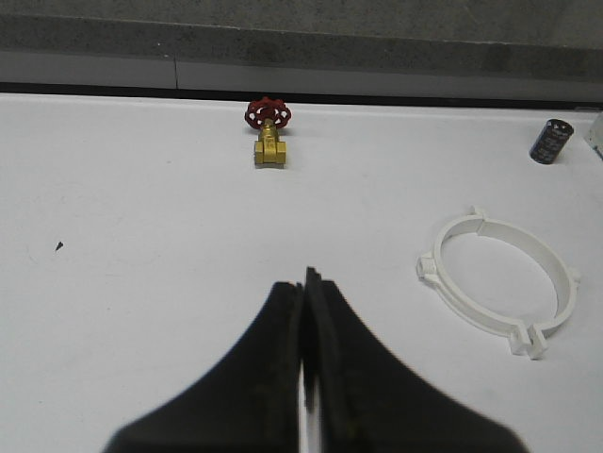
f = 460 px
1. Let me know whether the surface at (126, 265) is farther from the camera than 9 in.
Yes.
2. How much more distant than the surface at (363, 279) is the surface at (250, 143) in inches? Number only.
4.5
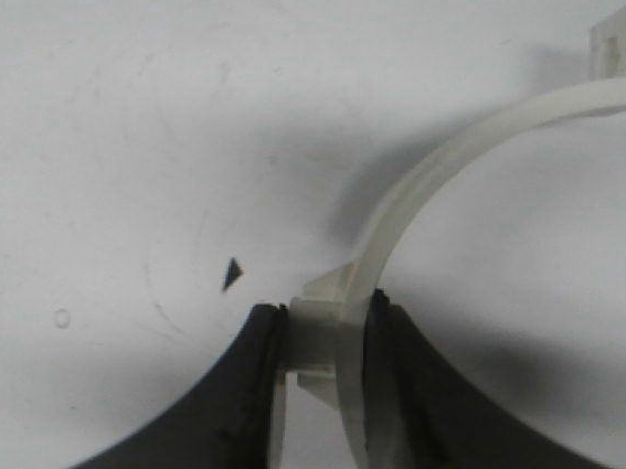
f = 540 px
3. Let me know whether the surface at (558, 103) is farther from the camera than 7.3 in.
No.
